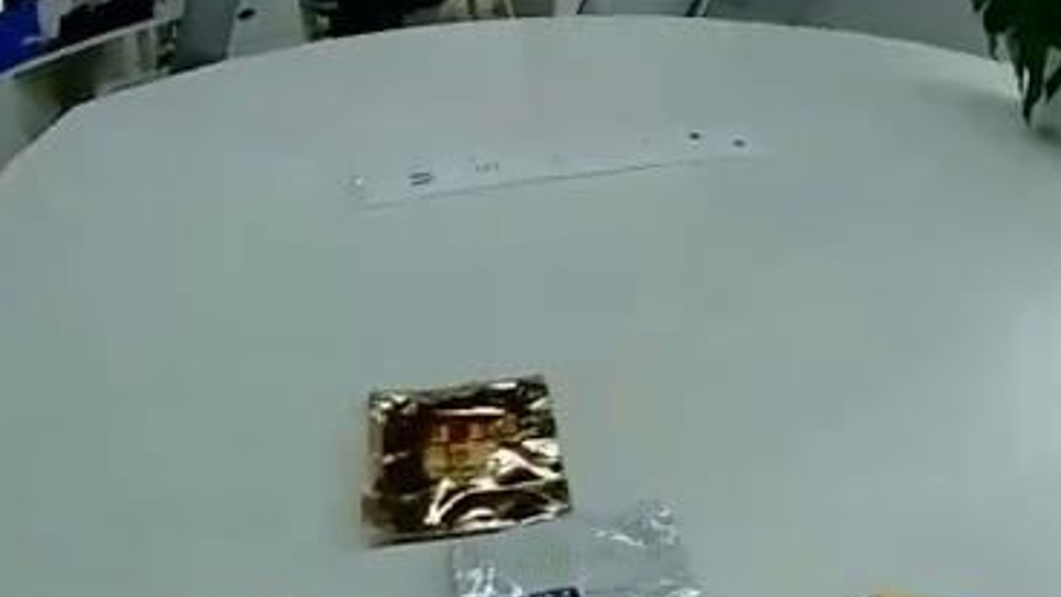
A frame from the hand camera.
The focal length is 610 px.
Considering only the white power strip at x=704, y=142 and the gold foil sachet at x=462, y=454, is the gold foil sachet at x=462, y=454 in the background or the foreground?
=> the foreground
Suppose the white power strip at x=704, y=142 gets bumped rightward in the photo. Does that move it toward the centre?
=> no
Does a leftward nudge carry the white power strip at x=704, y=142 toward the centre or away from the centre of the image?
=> toward the centre
